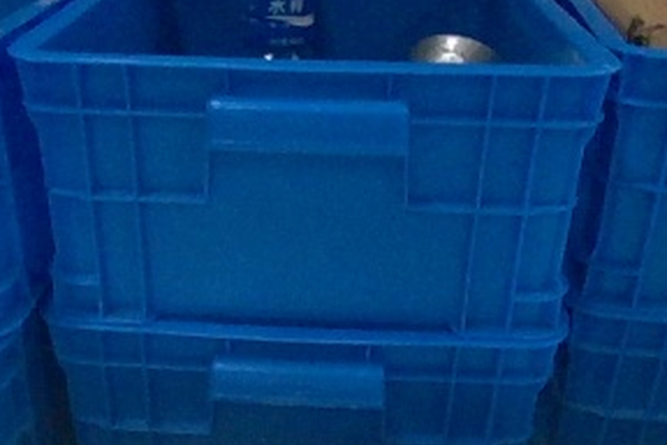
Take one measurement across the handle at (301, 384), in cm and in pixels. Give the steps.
Real span: about 10.0 cm
Edges: (211, 380), (382, 388)
Span in pixels = sqrt((382 - 211)^2 + (388 - 380)^2) = 171 px
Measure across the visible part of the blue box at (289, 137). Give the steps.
Real span: about 28.8 cm
Edges: (40, 137), (589, 137)
Span in pixels = 589 - 40 = 549 px
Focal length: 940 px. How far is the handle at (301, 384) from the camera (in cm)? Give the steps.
Depth = focal length * real span / span in pixels = 940 * 10.0 / 171 = 55.0 cm
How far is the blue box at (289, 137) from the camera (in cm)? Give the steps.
Depth = focal length * real span / span in pixels = 940 * 28.8 / 549 = 49.3 cm
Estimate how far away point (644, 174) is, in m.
0.531
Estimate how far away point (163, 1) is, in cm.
81.1
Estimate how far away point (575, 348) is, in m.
0.589
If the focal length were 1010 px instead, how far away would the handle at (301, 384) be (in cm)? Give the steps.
Depth = focal length * real span / span in pixels = 1010 * 10.0 / 171 = 59.1 cm
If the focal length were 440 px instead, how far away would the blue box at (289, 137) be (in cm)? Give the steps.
Depth = focal length * real span / span in pixels = 440 * 28.8 / 549 = 23.1 cm
